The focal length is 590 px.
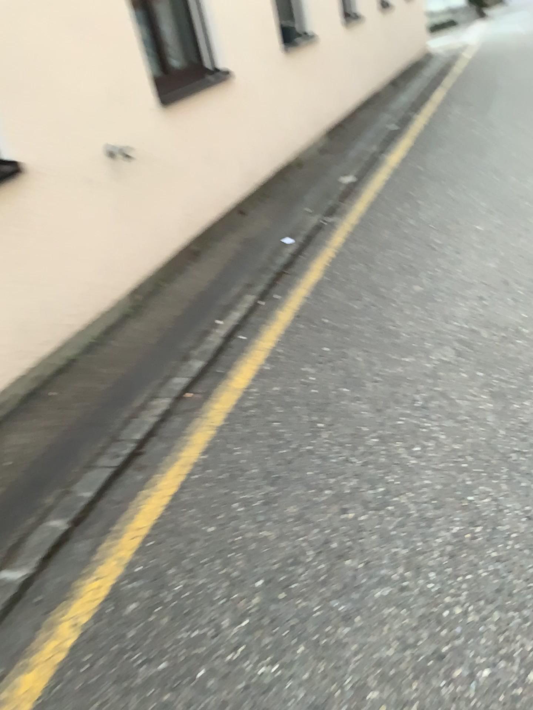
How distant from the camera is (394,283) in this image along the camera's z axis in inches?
128

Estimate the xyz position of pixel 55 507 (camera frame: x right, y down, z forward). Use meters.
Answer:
(-0.74, 0.57, 2.11)

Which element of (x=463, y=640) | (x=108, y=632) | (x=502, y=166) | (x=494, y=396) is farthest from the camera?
(x=502, y=166)

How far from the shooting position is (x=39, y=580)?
1.85m

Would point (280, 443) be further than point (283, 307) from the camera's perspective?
No

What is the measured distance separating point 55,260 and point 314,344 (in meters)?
1.34

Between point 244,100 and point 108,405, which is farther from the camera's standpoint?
point 244,100

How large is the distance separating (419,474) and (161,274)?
8.37 ft

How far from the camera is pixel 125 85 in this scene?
3.48 metres

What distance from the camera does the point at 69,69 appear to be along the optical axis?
10.0ft

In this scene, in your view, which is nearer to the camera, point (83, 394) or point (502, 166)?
point (83, 394)

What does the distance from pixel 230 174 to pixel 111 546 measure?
138 inches

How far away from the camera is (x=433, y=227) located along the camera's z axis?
389 centimetres

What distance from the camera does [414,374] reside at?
2412mm

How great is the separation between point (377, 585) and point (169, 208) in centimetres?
297

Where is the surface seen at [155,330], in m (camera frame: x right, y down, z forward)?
(-0.61, -0.10, 3.30)

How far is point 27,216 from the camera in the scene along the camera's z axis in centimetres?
278

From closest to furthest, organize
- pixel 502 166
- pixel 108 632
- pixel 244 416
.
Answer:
pixel 108 632 < pixel 244 416 < pixel 502 166

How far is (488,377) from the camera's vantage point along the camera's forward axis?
227 cm

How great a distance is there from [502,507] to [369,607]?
1.59 ft

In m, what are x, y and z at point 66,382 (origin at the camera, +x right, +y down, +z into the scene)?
(-0.96, 0.17, 2.86)

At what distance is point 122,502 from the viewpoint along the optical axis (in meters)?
2.11

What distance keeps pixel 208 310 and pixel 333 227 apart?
141 cm
